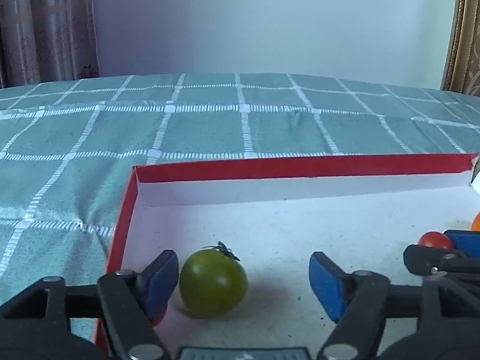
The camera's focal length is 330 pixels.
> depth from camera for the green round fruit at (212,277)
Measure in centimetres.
14.5 cm
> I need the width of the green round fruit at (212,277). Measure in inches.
1.3 in
